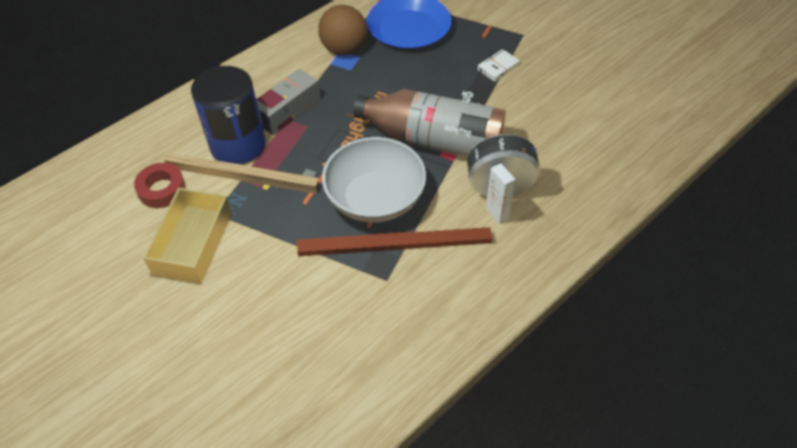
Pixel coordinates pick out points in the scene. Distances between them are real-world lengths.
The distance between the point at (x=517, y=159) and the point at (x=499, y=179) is 36mm.
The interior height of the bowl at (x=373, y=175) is 36mm.
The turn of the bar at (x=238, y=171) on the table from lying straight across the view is 13 deg.
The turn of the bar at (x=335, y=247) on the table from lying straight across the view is 4 deg.
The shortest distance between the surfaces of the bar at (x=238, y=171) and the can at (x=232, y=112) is 6mm.
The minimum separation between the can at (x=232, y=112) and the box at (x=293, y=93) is 6mm.
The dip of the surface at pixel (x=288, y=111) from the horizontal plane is 89 deg.
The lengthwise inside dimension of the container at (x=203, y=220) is 99mm.
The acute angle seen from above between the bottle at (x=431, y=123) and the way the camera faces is 72 deg.
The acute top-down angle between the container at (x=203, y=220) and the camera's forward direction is 13 deg.
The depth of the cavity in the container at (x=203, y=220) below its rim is 32mm.
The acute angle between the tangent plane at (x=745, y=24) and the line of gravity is 90 deg.
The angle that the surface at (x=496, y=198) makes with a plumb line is 1 deg.
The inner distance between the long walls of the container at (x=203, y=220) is 56mm.
